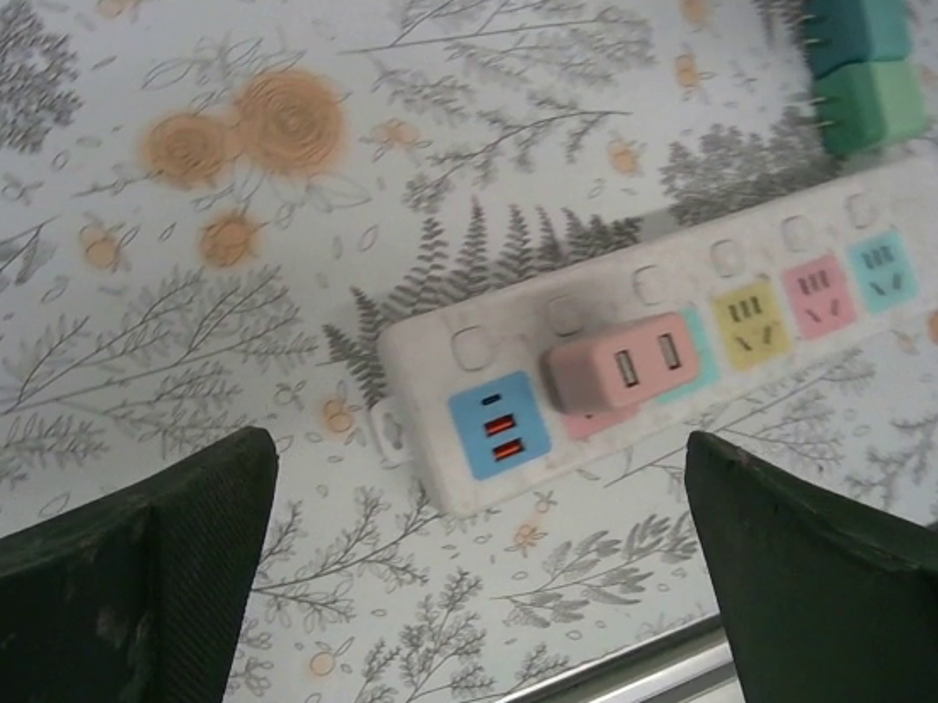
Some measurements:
> Rotate this picture by 180°. Which side is the teal cube plug at (857, 26) on relative to the pink cube-shaped plug at (623, 363), left or right?
A: right
B: left
B: left
> If only the left half of the picture were kept, would the green cube plug at (872, 102) be cropped out?
A: no
B: yes
B: yes
> Where would you grab the pink cube-shaped plug at (623, 363), its right or left side, to pull it in toward the middle of the image?
A: right
B: left
B: left
> If the photo were read like a map with north at the top, which of the teal cube plug at (857, 26) or the pink cube-shaped plug at (623, 363) would be further north?
A: the pink cube-shaped plug
B: the teal cube plug
B: the teal cube plug
